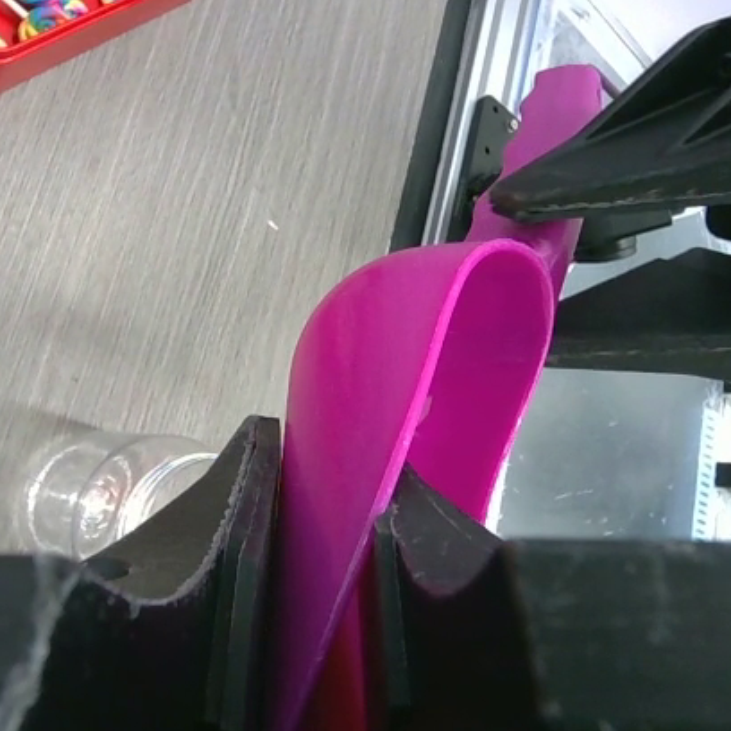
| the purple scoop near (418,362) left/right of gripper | right |
